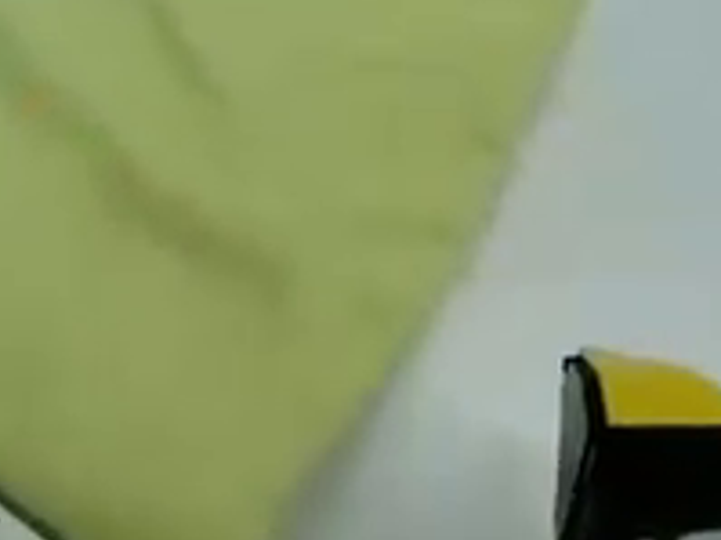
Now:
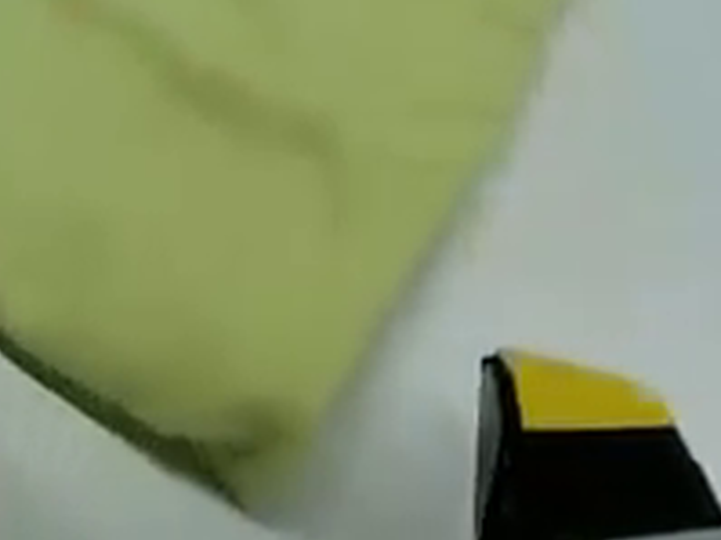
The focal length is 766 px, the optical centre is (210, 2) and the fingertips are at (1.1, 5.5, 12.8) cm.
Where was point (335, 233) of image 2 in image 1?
[283, 363]
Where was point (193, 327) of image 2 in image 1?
[136, 457]
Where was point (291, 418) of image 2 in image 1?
out of view
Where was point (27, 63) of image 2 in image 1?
out of view
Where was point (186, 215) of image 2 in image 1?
[132, 338]
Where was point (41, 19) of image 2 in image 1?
out of view
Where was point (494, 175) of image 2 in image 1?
[459, 288]
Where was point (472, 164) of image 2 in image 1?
[432, 288]
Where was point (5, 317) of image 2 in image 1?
out of view
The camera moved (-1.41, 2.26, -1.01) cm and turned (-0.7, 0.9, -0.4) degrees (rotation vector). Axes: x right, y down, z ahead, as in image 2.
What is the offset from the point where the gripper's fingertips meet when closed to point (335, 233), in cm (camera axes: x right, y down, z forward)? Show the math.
In image 1: (283, 363)
Lens distortion: too large to triangulate
Depth by eye ≈ 15.4 cm
Right of the camera ≈ 2.6 cm
Down from the camera ≈ 4.9 cm
From the fingertips = (right, down, depth) - fingertips = (2.6, 4.9, 15.4) - (1.1, 5.5, 12.8) = (1.5, -0.6, 2.6) cm
If I closed now, would that point be between the fingertips? no
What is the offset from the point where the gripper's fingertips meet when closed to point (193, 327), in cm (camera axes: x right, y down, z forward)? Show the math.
In image 1: (136, 457)
Lens distortion: too large to triangulate
Depth by eye ≈ 14.3 cm
Right of the camera ≈ -0.3 cm
Down from the camera ≈ 6.5 cm
From the fingertips = (right, down, depth) - fingertips = (-0.3, 6.5, 14.3) - (1.1, 5.5, 12.8) = (-1.4, 1.0, 1.5) cm
If I closed now, would that point be between the fingertips? no
